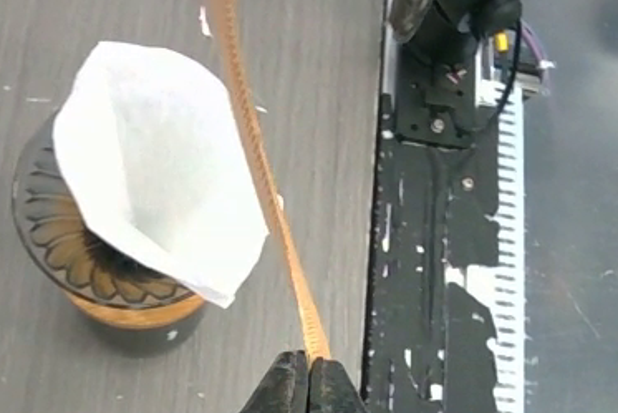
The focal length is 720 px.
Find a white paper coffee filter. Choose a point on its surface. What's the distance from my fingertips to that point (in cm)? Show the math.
Where the fingertips would meet: at (304, 369), depth ≈ 14.9 cm
White paper coffee filter: at (148, 146), depth ≈ 31.0 cm
Ahead = object depth - fingertip depth = 31.0 - 14.9 = 16.1 cm
Right of the fingertips ≈ -7.0 cm
Down from the fingertips ≈ -7.7 cm
Straight-line distance = sqrt(ahead^2 + right^2 + down^2) = sqrt(16.1^2 + (-7.0)^2 + (-7.7)^2) = 19.2 cm
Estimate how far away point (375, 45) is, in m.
0.622
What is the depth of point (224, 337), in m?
0.530
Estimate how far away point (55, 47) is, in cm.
55.9
